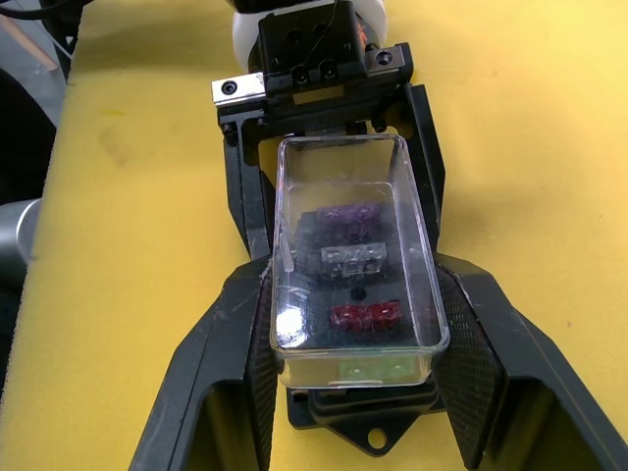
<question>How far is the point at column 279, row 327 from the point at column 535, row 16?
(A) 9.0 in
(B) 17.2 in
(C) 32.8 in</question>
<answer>A</answer>
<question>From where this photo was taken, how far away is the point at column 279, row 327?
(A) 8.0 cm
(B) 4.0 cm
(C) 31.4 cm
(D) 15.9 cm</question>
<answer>A</answer>
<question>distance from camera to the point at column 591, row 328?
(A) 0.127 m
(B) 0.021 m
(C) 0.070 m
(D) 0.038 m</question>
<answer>A</answer>
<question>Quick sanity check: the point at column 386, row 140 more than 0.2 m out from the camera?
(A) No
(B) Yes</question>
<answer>A</answer>
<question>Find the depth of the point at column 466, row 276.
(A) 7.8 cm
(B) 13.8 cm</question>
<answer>A</answer>
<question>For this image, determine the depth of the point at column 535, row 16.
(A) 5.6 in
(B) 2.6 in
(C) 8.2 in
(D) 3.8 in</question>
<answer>C</answer>
